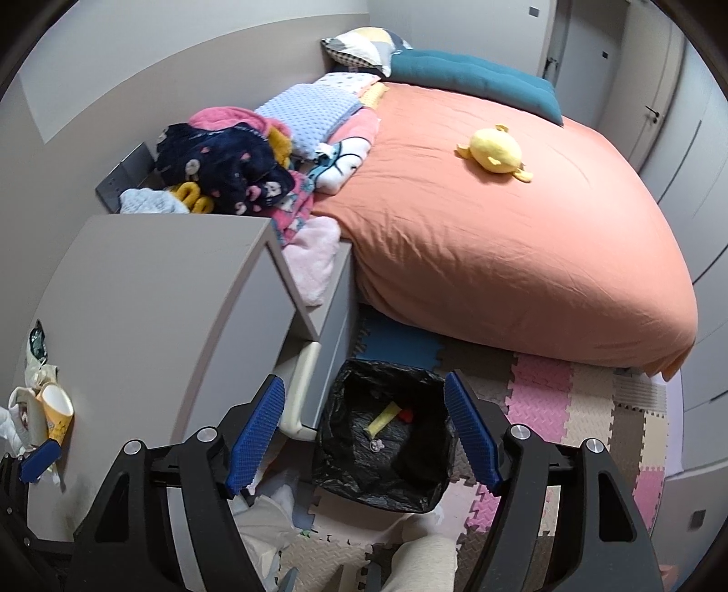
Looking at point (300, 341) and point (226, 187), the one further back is point (300, 341).
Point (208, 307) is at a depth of twenty-three centimetres.
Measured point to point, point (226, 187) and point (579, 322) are ninety-eight centimetres apart.
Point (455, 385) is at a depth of ten centimetres.
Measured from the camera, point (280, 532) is fifty-five centimetres away.
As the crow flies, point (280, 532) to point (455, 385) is seventy-eight centimetres.
